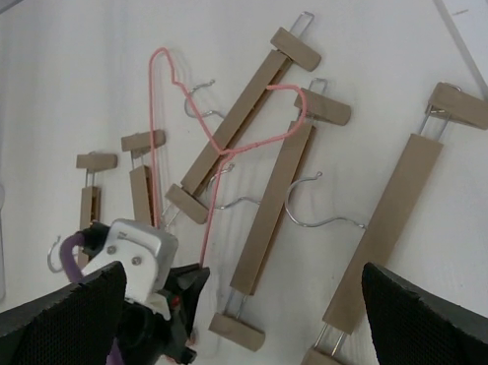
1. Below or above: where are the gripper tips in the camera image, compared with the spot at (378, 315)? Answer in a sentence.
The gripper tips appear above the spot at (378, 315) in the camera image.
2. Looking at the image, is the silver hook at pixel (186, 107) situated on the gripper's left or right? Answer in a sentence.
In this image, the silver hook at pixel (186, 107) sits on the gripper's left.
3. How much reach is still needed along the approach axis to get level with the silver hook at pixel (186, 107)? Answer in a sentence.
The forward distance from the fingertips along the approach axis to the silver hook at pixel (186, 107) is 0.342 m.
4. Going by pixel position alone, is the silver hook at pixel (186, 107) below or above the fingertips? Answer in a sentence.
The silver hook at pixel (186, 107) appears above the fingertips in the photo.
